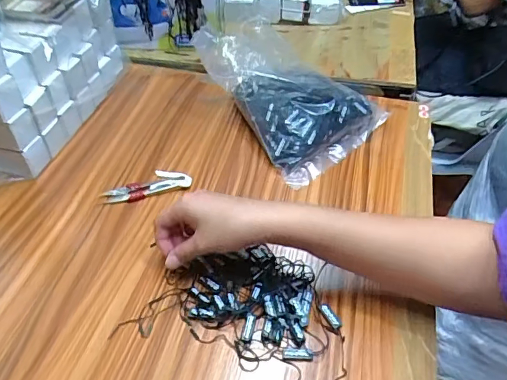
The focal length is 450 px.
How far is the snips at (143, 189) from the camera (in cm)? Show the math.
Opposite edges: (101, 197), (187, 175)
Physical size: about 11.0 cm
Size in the image = sqrt((187 - 101)^2 + (197 - 175)^2) = 89 px
Depth = focal length * physical size / size in the image = 450 * 11.0 / 89 = 55.6 cm
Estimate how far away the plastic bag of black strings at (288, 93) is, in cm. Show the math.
Opposite edges: (205, 26), (316, 178)
Physical size: about 27.5 cm
Size in the image = sqrt((316 - 205)^2 + (178 - 26)^2) = 188 px
Depth = focal length * physical size / size in the image = 450 * 27.5 / 188 = 65.8 cm
